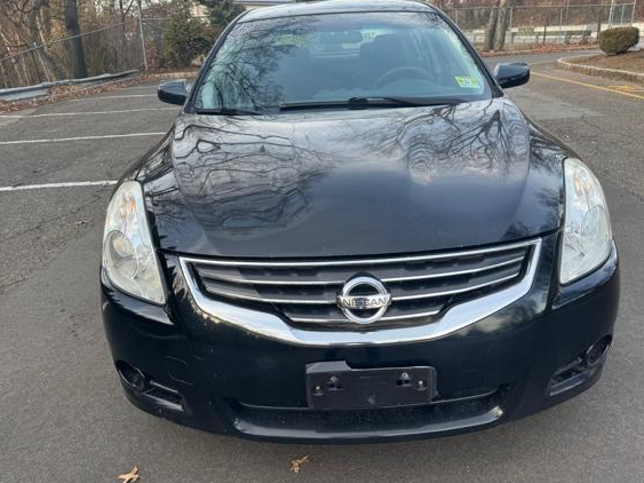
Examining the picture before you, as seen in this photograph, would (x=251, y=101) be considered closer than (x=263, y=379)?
No

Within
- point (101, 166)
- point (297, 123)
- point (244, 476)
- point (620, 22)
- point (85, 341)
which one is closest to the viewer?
point (244, 476)

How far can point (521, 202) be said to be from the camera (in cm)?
174

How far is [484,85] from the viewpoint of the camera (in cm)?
276

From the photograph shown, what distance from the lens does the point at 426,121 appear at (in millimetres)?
2314

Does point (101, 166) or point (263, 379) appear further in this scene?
point (101, 166)

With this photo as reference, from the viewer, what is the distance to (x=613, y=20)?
29824 mm

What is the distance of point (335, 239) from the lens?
1617 millimetres

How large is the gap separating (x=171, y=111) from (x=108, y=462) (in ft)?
30.3

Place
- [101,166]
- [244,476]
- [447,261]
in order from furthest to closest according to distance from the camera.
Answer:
[101,166] > [244,476] > [447,261]

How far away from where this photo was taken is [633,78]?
11.5 metres

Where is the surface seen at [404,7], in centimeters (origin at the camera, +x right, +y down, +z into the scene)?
(52, -148, 348)

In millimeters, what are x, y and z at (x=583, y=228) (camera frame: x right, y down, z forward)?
(856, -43, 1799)

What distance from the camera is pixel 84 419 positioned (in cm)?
227

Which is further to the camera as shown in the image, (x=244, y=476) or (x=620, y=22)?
(x=620, y=22)

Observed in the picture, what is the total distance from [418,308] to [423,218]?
27cm

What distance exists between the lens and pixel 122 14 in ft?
71.7

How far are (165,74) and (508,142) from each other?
19.8 metres

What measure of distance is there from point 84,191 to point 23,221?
800 millimetres

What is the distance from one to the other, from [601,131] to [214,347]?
6.63 meters

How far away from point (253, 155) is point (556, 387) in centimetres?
131

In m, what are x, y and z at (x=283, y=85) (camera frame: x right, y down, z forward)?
(-0.20, -0.79, 2.81)

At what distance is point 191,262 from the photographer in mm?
1684
